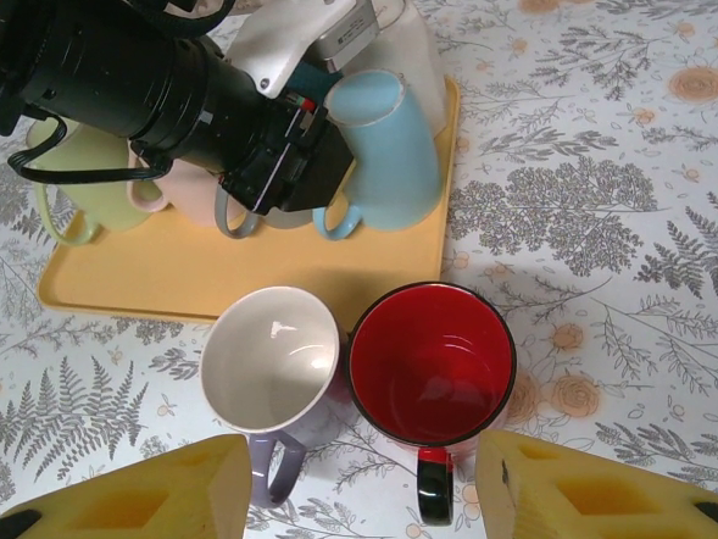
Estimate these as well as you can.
1. What is the distance between the camera and the spot at pixel x=248, y=71? Report lengths in centimeters.
25.9 centimeters
2. Estimate how far from the lens the spot at pixel x=667, y=65 is. Report lengths in centimeters.
40.6 centimeters
3. what is distance of the spot at pixel x=512, y=523 to the camera
Report lengths in centimeters.
7.4 centimeters
4. Distance from camera: which is greater, the spot at pixel x=602, y=83 or the spot at pixel x=306, y=361?
the spot at pixel x=602, y=83
5. Work out how far the spot at pixel x=497, y=272 is from the camera's viewpoint. Report lengths in centimeters.
35.3 centimeters
6. Where along the depth axis is the spot at pixel x=143, y=429, counting from the camera? Report lengths in centimeters.
36.3 centimeters
7. dist the spot at pixel x=248, y=71 to the spot at pixel x=602, y=83? Report lengths in centimeters.
31.9 centimeters
